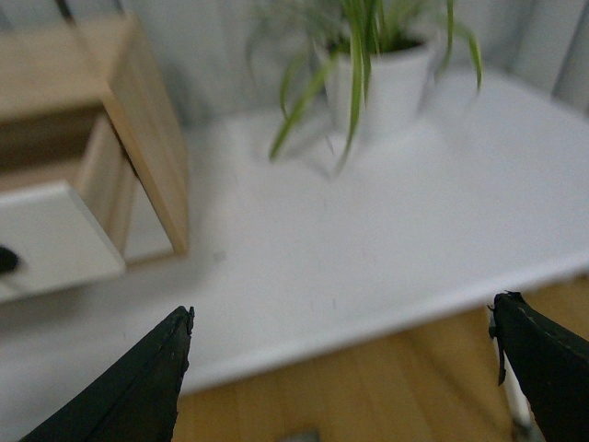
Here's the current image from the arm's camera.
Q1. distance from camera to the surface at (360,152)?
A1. 22.4 in

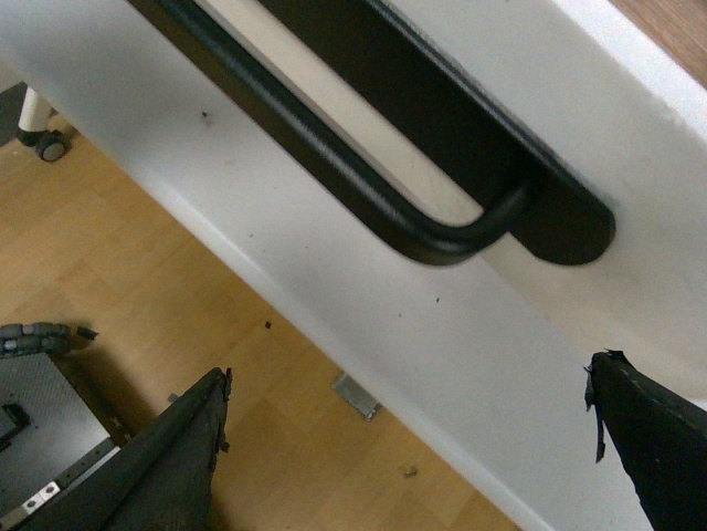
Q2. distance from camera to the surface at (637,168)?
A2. 3.4 in

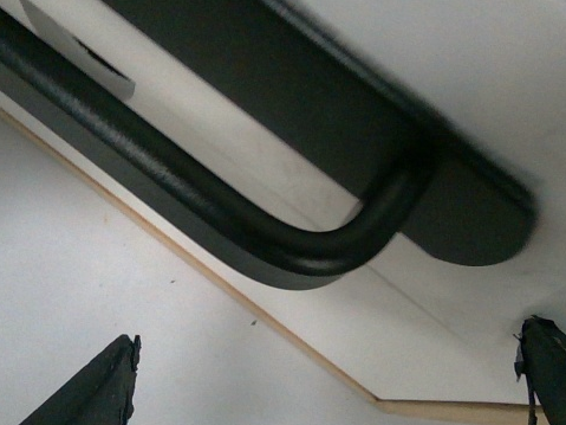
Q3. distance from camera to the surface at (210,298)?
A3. 9.3 in

